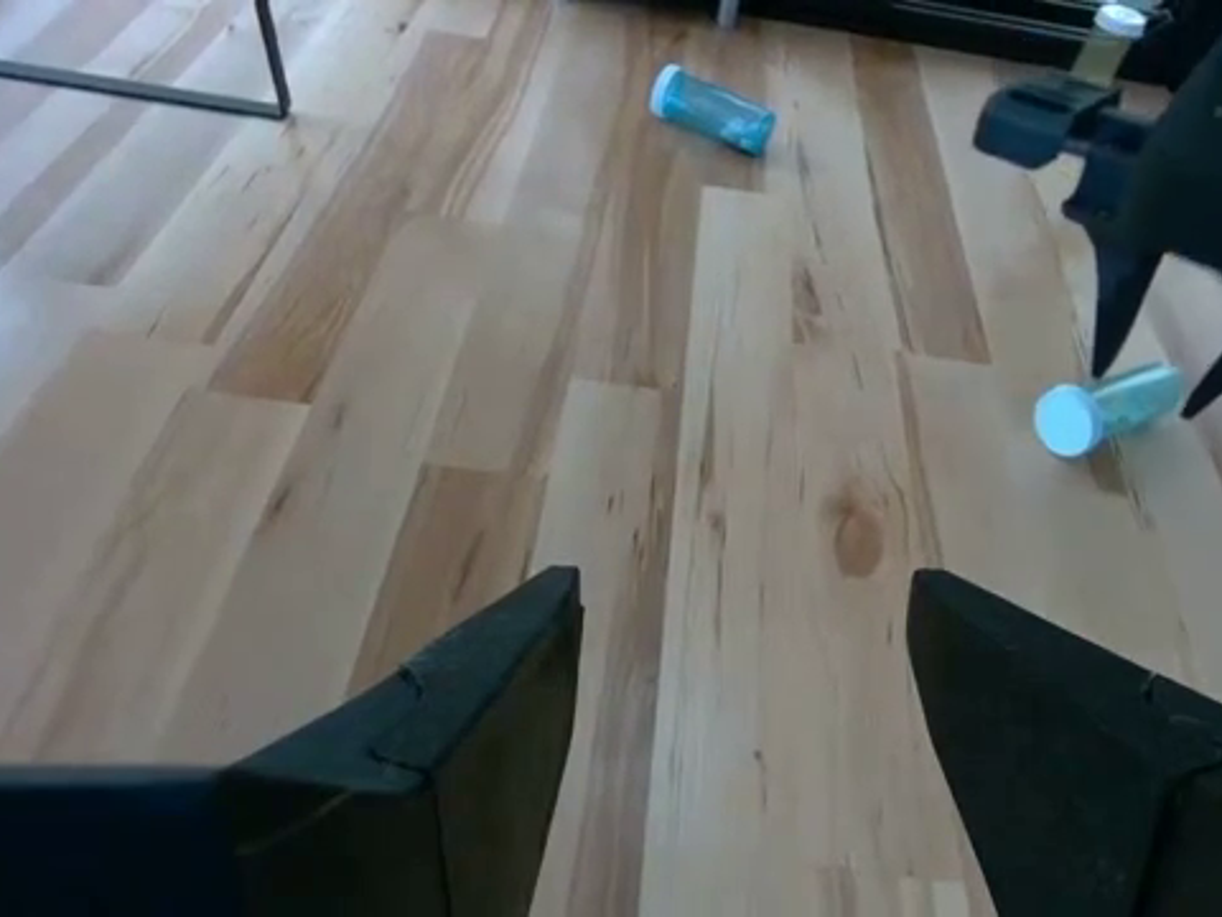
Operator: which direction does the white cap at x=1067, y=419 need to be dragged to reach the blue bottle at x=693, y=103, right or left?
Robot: left
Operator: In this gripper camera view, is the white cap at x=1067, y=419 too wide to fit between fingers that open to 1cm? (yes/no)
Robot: yes
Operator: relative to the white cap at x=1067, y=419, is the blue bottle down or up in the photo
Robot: up
